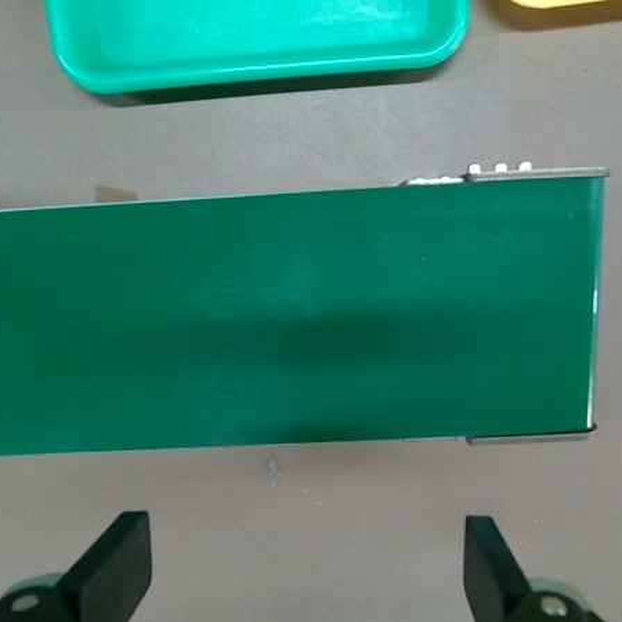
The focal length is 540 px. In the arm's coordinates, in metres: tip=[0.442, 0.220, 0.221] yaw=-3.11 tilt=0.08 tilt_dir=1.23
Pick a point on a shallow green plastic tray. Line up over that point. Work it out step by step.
Shallow green plastic tray: at (115, 44)
Spot straight below the gripper: (334, 385)
Error right in the image: about -0.140 m
Error up in the image: about 0.213 m
Image right, in the arm's axes = (cos(yaw), sin(yaw)) = (cos(-3.11), sin(-3.11)) = (-1.000, -0.032)
Image up, in the arm's axes = (-sin(yaw), cos(yaw)) = (0.032, -1.000)
Move = error right * image right + error up * image up = -0.140 * (-1.000, -0.032) + 0.213 * (0.032, -1.000) = (0.147, -0.209) m
Target = tip + move = (0.442, 0.220) + (0.147, -0.209) = (0.589, 0.011) m
Distance to move = sqrt(0.147^2 + (-0.209)^2) = 0.256 m
Lined up already (within 0.02 m)? 0.256 >= 0.02, so no
